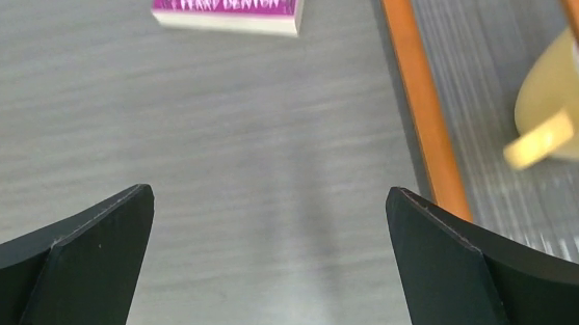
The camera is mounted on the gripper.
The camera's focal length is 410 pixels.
Distance the end effector must still advance to come level with the pale yellow cup? Round it. 6cm ahead.
What direction, left or right, puts the gripper in line with the pale yellow cup? Right, as far as I can tell.
